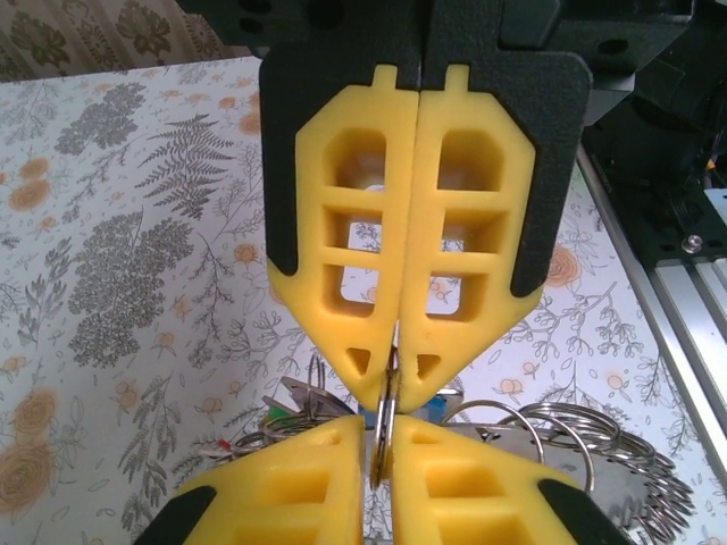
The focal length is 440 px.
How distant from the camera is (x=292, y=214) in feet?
0.27

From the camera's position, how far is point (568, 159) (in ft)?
0.24

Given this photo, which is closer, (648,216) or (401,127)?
(401,127)

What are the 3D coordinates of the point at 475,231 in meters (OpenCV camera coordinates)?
(0.022, -0.009, 0.090)

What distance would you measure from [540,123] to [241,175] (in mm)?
394

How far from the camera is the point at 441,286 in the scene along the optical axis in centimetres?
34.1

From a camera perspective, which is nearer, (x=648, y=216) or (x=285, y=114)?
(x=285, y=114)

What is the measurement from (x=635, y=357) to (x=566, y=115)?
282 millimetres

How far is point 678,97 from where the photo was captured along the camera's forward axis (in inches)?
11.21

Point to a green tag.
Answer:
[280, 410]

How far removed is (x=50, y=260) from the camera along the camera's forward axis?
389 mm

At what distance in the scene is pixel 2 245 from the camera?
0.40 meters

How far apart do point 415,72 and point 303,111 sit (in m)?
0.02

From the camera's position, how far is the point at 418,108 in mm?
75

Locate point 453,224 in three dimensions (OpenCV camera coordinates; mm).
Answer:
(17, -10, 87)

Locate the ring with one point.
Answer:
(386, 422)

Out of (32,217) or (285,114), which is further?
(32,217)

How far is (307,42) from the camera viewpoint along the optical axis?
0.07 meters

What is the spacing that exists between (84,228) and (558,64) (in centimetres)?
44.7
